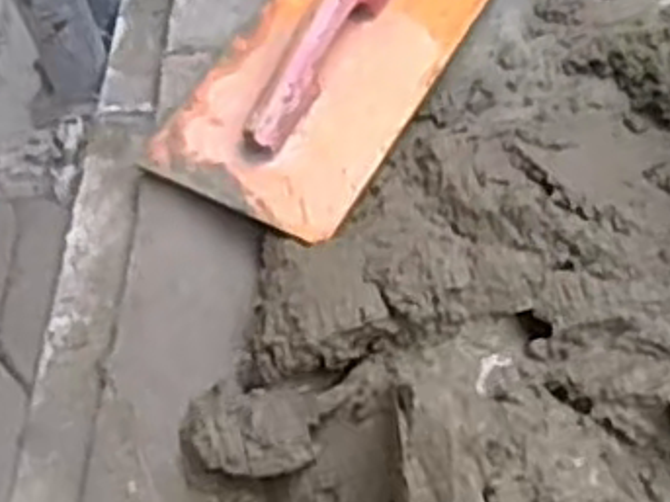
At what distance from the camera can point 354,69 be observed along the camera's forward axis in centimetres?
89.8

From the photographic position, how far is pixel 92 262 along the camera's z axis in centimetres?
90.1

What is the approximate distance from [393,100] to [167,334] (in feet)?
0.74

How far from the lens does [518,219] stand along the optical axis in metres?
0.78

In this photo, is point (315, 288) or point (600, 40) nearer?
point (315, 288)

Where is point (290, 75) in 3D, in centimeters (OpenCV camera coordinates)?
(-3.2, -12.4, 86.0)

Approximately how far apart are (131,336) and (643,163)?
36.8cm

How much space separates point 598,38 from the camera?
945 mm

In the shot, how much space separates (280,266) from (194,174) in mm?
107

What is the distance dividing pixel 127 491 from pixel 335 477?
147mm

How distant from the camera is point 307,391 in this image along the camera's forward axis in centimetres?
79.0

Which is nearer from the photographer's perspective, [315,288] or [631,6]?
[315,288]

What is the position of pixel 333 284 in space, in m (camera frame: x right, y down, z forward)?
(-0.001, 0.021, 0.781)

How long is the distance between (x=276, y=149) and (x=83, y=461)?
0.24 meters

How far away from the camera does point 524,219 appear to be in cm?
77.6

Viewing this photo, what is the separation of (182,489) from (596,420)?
274mm

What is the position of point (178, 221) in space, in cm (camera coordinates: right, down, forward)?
(-11.0, -2.1, 87.6)

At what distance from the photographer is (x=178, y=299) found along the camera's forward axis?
0.86 meters

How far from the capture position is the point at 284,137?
0.86m

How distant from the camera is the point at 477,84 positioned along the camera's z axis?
3.060 ft

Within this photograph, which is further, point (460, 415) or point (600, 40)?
point (600, 40)
